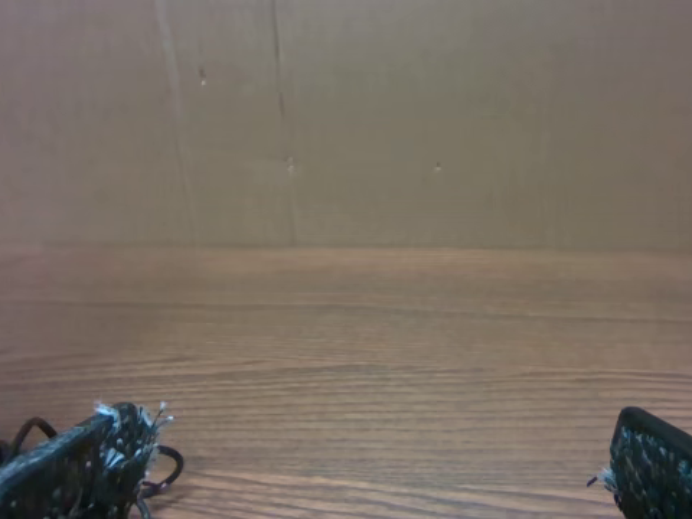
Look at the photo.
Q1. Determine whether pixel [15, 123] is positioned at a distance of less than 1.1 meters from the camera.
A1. Yes.

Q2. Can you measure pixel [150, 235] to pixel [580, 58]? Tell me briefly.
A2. The Euclidean distance from pixel [150, 235] to pixel [580, 58] measures 0.600 meters.

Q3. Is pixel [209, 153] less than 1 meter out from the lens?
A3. Yes.

